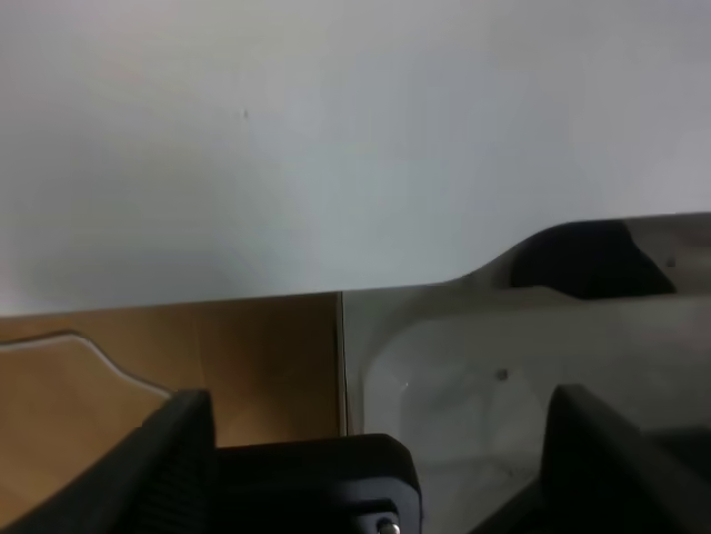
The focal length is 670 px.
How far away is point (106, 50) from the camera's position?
22.7 cm

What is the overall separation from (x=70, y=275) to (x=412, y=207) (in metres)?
0.128

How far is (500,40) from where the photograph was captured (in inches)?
9.35

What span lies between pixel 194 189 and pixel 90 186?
1.40 inches

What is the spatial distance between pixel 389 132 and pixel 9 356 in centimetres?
109.5

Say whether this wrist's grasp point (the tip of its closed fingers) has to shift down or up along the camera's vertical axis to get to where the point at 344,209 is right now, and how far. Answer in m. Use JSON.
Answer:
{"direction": "up", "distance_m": 0.053}

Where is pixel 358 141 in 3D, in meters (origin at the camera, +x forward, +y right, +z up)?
(0.242, -0.001, 0.046)

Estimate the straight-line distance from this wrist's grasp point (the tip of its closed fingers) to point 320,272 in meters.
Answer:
0.135

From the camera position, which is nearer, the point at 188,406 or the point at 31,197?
the point at 188,406

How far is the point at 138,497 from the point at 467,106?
186 millimetres

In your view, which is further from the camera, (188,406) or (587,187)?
(587,187)

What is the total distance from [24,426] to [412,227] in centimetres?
113.7

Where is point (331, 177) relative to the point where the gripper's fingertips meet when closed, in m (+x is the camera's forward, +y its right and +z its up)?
(0.121, -0.014, 0.064)

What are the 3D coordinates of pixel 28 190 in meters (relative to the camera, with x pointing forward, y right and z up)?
(0.236, -0.116, 0.028)

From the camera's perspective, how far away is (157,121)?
23.4cm

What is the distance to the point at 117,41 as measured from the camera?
0.743 ft

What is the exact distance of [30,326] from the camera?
1.122 meters

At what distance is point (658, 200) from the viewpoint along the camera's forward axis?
0.861 feet

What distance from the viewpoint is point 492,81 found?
24.1 cm

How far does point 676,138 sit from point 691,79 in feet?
0.071

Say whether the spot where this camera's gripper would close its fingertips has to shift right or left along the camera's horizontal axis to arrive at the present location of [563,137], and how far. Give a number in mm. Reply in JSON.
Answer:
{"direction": "right", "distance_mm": 71}

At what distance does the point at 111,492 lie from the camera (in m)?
0.088

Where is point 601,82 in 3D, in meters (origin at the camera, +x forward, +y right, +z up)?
(0.245, 0.086, 0.068)

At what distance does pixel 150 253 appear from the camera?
247 mm

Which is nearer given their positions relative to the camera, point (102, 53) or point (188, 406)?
point (188, 406)
